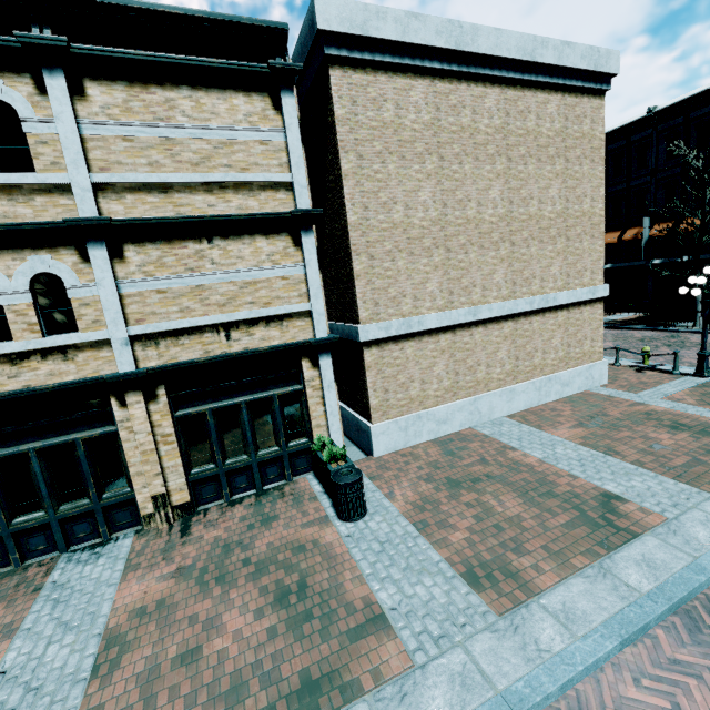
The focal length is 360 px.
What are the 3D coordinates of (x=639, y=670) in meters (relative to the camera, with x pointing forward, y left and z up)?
(3.99, -3.20, -3.55)

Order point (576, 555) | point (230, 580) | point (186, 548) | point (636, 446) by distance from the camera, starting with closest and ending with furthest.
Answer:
point (576, 555)
point (230, 580)
point (186, 548)
point (636, 446)

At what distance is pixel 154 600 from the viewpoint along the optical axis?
5.66m

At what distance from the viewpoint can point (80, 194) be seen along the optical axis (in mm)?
6312

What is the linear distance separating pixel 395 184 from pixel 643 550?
8653 mm

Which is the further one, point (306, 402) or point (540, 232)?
point (540, 232)

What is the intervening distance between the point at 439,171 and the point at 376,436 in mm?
7113

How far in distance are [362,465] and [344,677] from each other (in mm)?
5005

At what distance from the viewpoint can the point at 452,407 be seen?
10211 mm

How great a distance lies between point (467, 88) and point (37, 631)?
14.0 meters

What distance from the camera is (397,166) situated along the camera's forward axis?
28.7 feet

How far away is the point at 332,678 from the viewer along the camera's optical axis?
165 inches

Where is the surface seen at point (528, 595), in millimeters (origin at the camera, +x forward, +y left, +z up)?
(4945, -2419, -3346)

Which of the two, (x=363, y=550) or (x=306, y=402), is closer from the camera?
(x=363, y=550)

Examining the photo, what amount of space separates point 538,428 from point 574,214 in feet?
22.6

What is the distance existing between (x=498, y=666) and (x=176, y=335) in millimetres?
7396

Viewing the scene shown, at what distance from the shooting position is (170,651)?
4773 mm

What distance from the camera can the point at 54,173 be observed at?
6.20 m

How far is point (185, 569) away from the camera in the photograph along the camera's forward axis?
625cm

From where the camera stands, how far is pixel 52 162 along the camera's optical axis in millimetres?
6234

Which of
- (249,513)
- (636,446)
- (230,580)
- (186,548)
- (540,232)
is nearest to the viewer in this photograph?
(230,580)

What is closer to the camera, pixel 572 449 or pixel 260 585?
pixel 260 585

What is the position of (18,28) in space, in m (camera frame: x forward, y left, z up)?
(5.84, 5.54, 5.37)
